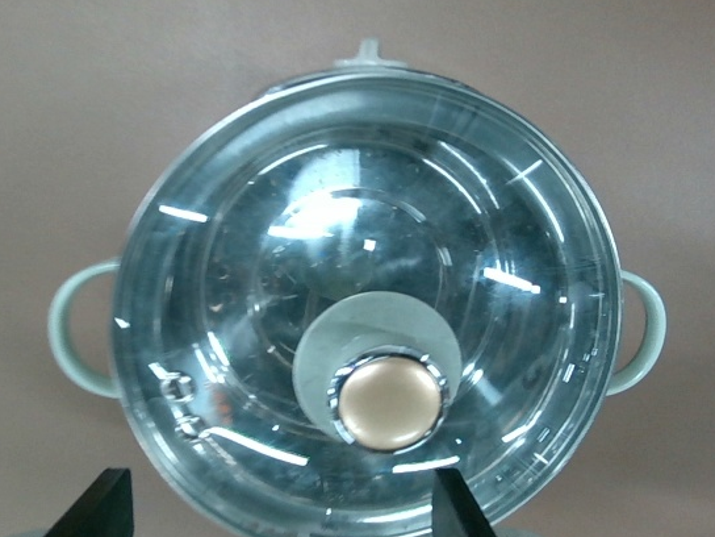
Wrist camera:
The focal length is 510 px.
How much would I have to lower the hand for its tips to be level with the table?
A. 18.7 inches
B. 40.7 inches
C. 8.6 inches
C
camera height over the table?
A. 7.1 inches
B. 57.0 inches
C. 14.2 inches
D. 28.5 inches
C
